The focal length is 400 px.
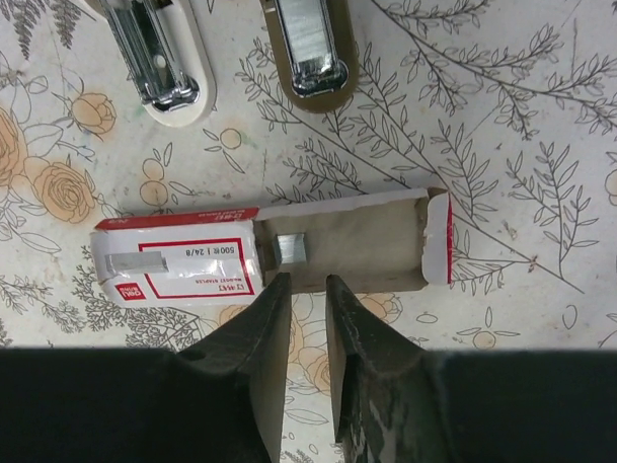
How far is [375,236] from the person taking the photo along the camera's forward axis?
14.5cm

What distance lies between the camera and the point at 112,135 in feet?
0.525

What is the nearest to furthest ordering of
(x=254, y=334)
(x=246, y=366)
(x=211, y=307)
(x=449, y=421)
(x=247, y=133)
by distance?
(x=449, y=421) → (x=246, y=366) → (x=254, y=334) → (x=247, y=133) → (x=211, y=307)

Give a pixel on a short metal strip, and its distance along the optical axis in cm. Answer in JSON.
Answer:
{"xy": [291, 249], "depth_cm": 15.2}

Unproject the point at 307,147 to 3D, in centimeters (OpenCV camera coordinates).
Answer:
(0.0, -3.2, 14.9)

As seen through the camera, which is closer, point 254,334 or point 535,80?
point 254,334

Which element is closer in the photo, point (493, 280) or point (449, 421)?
point (449, 421)

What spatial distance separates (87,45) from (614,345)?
23.7 cm

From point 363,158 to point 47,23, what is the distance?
13.0cm

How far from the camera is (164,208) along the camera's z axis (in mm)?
167

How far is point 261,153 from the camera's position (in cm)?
15.3

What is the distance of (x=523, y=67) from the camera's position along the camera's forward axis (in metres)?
0.130

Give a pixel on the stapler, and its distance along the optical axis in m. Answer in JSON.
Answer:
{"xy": [149, 47], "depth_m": 0.132}

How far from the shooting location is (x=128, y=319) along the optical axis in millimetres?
189

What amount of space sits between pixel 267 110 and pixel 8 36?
0.106 metres

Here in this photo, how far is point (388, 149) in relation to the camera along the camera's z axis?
0.145 metres

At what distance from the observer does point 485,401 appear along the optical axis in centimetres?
3.1

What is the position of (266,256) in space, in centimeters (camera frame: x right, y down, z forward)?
(-1.6, 1.0, 15.3)

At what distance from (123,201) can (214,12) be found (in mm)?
84
